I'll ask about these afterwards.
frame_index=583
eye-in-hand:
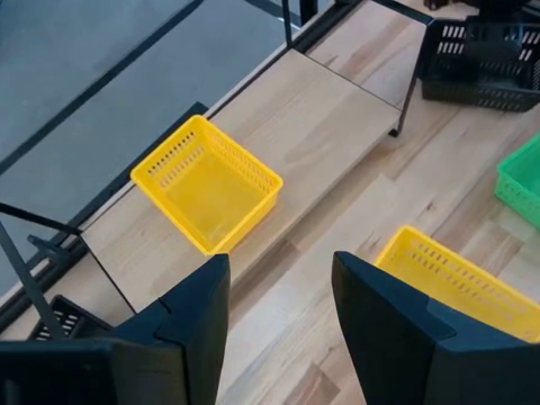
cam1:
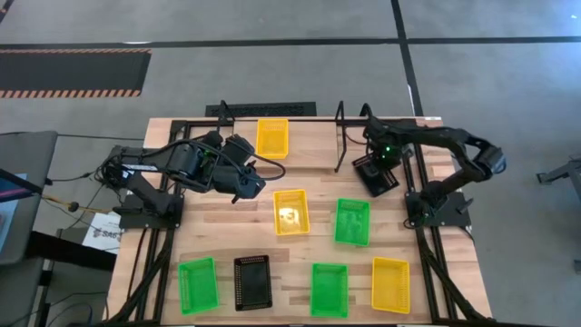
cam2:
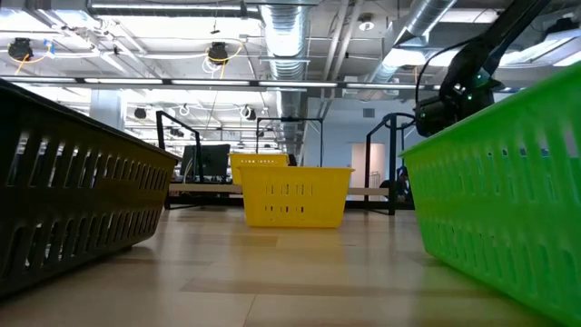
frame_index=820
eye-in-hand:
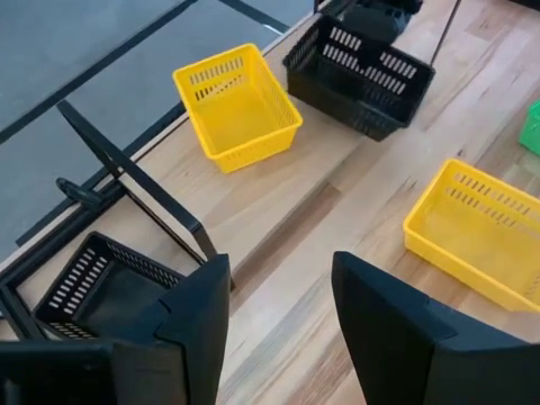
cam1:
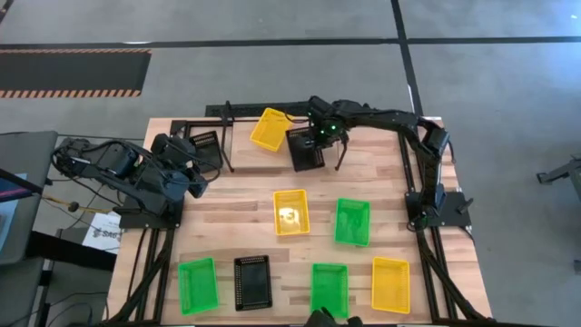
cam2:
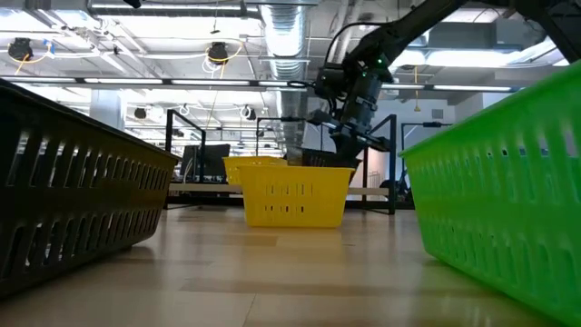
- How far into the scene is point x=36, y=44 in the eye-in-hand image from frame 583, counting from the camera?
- around 2.18 m
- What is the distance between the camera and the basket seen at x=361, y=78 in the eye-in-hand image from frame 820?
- around 0.49 m
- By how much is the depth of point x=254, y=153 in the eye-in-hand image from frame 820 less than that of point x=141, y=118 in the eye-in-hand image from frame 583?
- 1.33 m
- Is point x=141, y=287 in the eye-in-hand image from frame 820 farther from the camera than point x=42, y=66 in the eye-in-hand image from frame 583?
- no
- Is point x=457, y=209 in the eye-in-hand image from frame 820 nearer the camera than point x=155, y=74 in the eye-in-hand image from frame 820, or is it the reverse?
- point x=457, y=209 in the eye-in-hand image from frame 820
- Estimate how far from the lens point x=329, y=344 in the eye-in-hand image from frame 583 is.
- around 0.41 m
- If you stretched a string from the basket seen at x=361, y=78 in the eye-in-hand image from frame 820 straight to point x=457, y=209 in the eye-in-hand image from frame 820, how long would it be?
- around 0.21 m
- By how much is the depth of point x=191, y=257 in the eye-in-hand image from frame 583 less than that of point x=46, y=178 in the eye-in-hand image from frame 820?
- 1.16 m
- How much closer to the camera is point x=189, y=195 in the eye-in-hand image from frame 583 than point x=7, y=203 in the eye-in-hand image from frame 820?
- 1.07 m
